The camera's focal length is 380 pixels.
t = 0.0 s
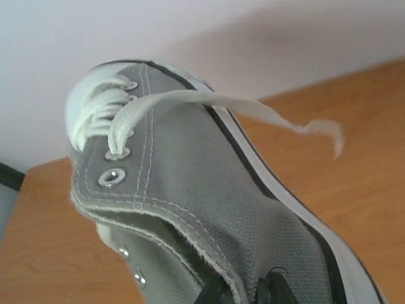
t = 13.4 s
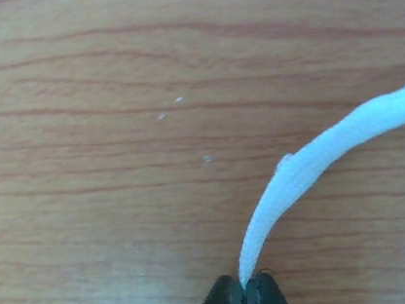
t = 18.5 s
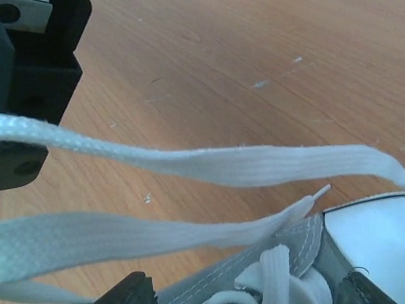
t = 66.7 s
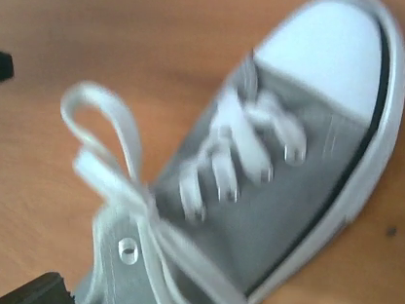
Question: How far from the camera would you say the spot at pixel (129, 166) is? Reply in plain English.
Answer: The spot at pixel (129, 166) sits about 15.4 centimeters away.

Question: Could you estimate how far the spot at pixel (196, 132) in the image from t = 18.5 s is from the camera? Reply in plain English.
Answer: Roughly 27.6 centimeters.

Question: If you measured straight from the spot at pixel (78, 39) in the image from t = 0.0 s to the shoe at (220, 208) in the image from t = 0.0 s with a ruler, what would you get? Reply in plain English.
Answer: Roughly 42.0 centimeters.

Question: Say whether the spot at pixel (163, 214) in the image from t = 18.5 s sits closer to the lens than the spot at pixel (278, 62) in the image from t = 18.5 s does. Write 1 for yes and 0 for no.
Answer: 1

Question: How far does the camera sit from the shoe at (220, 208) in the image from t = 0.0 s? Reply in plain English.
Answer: The depth is 10.1 centimeters.

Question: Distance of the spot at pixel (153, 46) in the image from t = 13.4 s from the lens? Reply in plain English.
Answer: 10.1 centimeters from the camera.

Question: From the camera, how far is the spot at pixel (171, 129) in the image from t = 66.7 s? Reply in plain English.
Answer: Maybe 25.1 centimeters.

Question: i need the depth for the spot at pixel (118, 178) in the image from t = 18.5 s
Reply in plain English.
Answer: About 26.9 centimeters.

